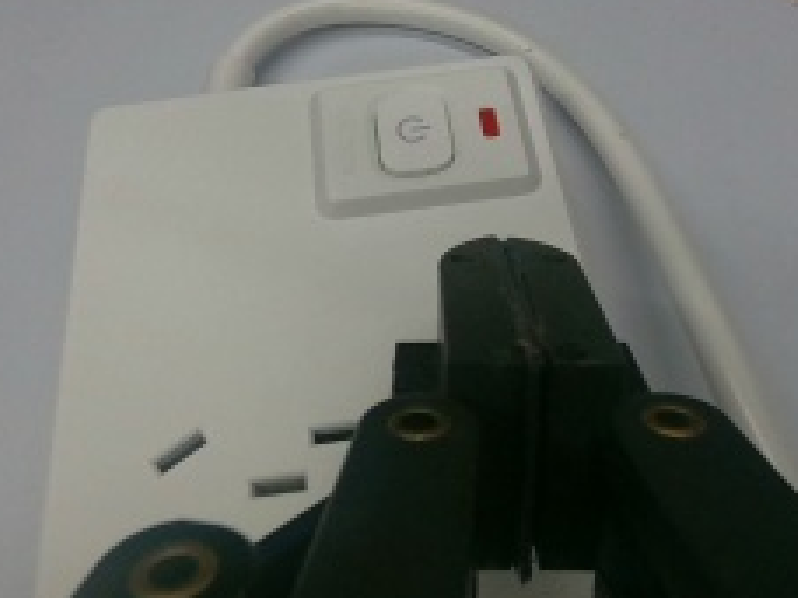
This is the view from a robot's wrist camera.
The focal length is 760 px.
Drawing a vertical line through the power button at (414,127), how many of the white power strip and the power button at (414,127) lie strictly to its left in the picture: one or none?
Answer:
one
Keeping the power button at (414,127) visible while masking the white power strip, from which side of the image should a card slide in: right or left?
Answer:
left
